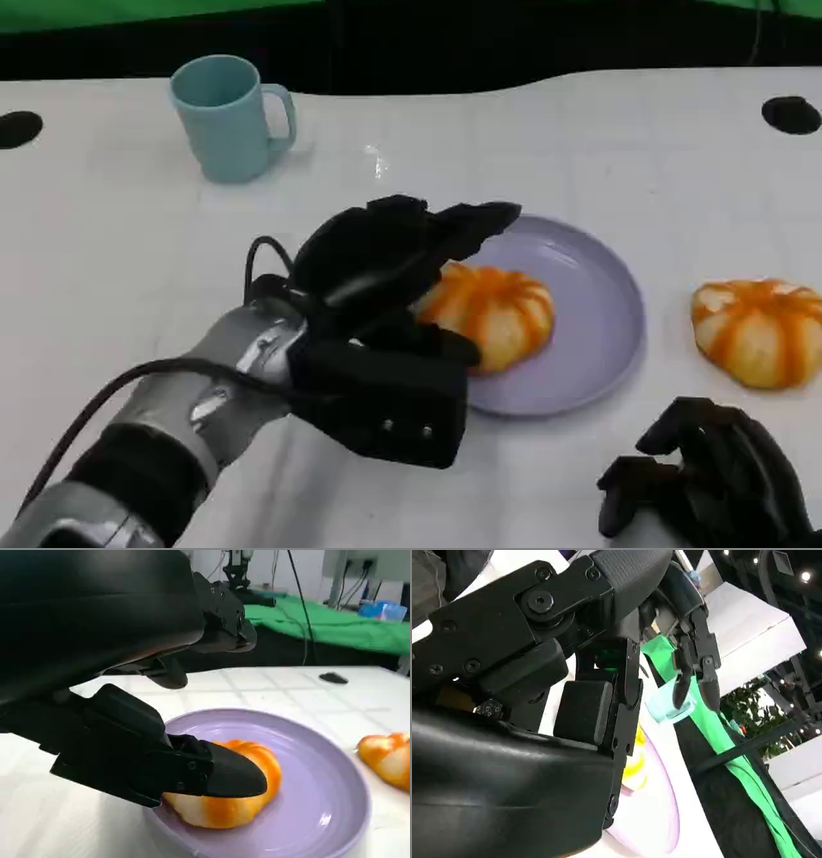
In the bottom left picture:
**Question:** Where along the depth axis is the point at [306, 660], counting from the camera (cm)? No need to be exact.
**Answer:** 58

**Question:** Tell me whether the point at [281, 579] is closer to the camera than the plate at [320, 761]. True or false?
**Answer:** False

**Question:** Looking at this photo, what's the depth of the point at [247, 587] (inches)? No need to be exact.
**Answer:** 44

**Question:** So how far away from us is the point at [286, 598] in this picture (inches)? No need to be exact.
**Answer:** 41

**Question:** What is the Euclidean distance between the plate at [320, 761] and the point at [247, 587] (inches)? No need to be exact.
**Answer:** 41

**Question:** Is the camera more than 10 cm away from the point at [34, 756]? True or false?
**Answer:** True

